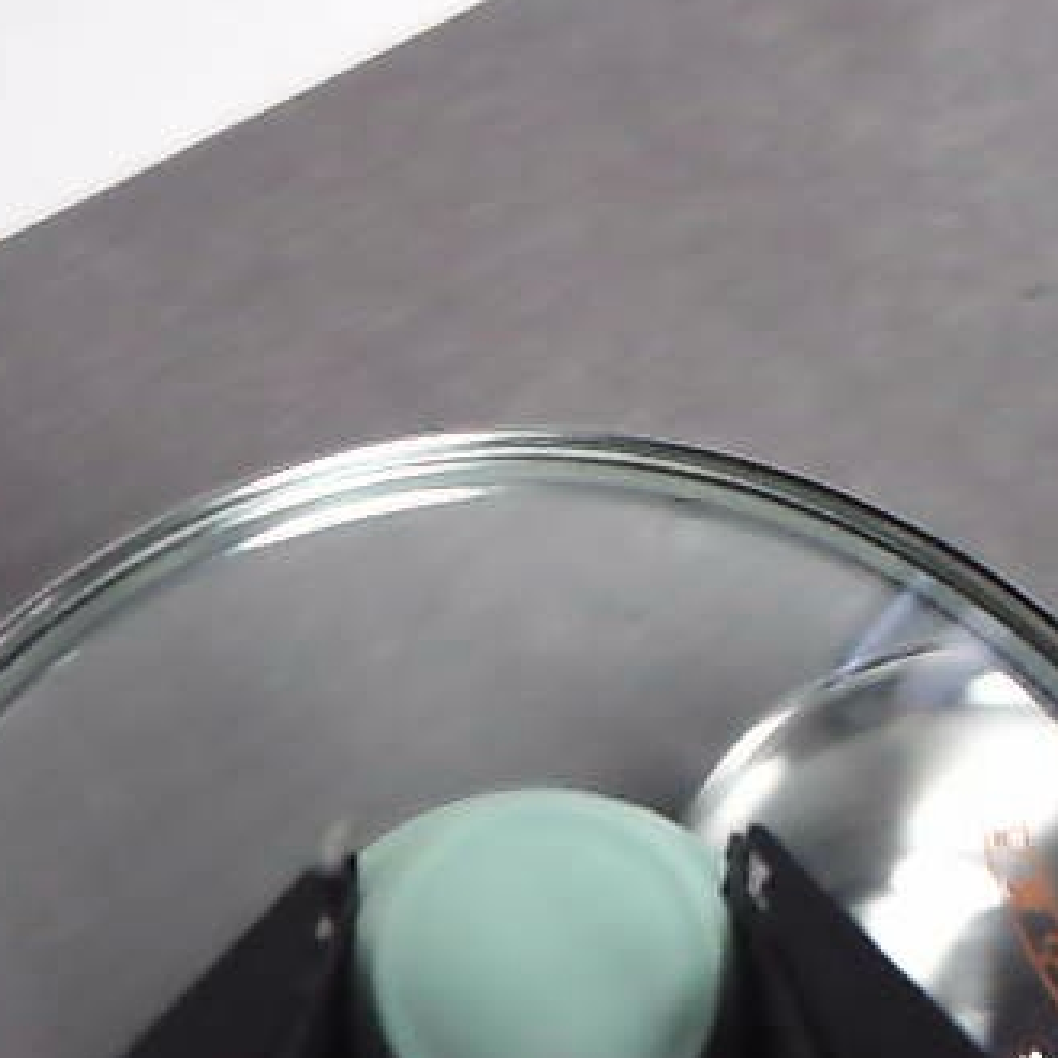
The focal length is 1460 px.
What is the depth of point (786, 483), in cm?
17.6
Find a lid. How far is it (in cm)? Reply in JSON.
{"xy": [374, 635], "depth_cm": 17.1}
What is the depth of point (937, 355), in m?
0.558
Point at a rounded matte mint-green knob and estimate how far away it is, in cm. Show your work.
Location: (538, 924)
Edges: (358, 1008), (725, 1008)
Size in pixels = 725 - 358 = 367 px
Physical size ≈ 2.5 cm
Distance = focal length * physical size / size in pixels = 1460 * 2.5 / 367 = 9.9 cm
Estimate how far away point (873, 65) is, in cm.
66.3
